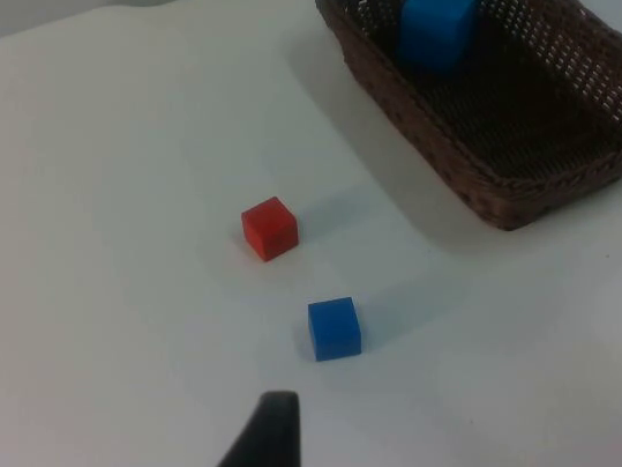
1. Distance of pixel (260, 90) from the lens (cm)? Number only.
63.1
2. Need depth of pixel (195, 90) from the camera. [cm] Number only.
63.3
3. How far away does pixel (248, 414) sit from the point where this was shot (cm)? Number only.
42.5
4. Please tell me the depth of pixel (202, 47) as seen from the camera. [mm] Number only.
675
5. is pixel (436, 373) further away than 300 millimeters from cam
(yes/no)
Yes.
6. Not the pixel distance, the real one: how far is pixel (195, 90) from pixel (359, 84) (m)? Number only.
0.145
